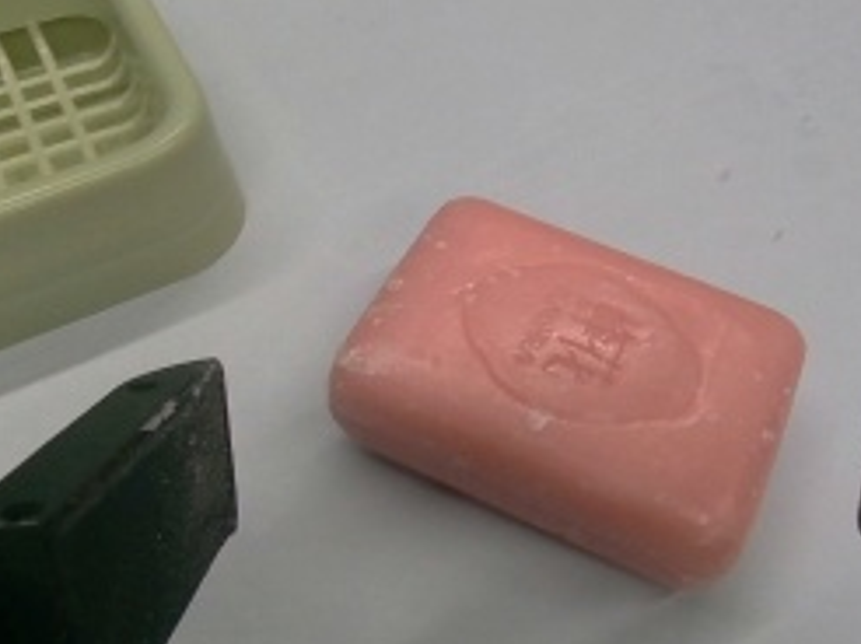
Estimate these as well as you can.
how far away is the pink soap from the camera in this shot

~13.2 cm

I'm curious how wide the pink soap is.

~7.4 cm

